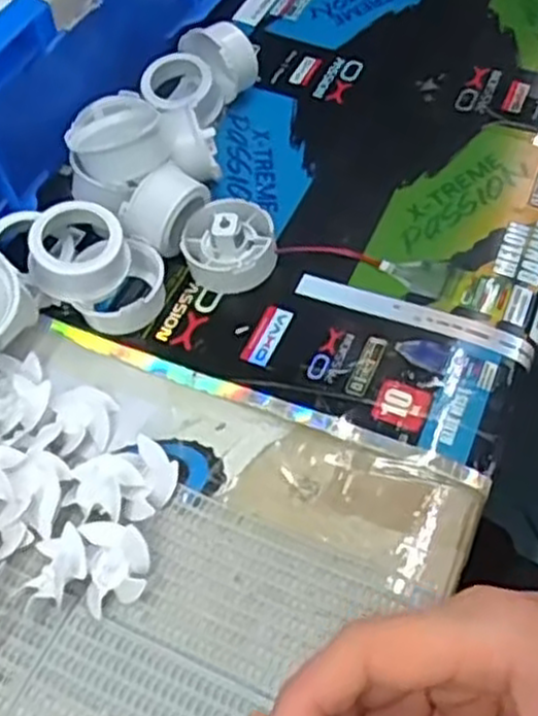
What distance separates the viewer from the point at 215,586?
383 mm

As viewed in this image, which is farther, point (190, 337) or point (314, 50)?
point (314, 50)

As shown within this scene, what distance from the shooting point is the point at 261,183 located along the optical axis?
51.1 centimetres

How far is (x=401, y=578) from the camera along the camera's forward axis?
1.213 ft

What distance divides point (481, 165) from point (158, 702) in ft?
1.141

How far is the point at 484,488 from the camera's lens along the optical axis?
0.388 metres

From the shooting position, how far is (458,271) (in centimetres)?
45.1

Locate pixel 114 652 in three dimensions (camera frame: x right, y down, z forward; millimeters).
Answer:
(-65, 126, 374)

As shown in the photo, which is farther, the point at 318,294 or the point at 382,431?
the point at 318,294

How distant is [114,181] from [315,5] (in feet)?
0.879

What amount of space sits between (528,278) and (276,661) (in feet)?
0.793

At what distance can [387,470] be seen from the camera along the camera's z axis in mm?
397

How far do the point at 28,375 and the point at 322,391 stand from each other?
0.511 ft

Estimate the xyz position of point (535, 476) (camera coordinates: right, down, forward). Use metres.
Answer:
(0.372, 0.163, 1.101)

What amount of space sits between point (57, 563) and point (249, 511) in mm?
89

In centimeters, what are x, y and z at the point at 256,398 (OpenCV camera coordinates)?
(-0.6, 2.0, 42.6)

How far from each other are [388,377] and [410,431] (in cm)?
3.3

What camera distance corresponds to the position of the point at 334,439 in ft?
1.339

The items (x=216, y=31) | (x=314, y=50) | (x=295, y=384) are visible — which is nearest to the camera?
(x=295, y=384)

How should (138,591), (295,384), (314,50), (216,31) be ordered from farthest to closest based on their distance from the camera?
(314,50) > (216,31) > (295,384) > (138,591)

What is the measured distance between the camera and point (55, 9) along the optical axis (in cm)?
43.8

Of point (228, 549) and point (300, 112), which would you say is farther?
point (300, 112)

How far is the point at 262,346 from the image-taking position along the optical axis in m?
0.446
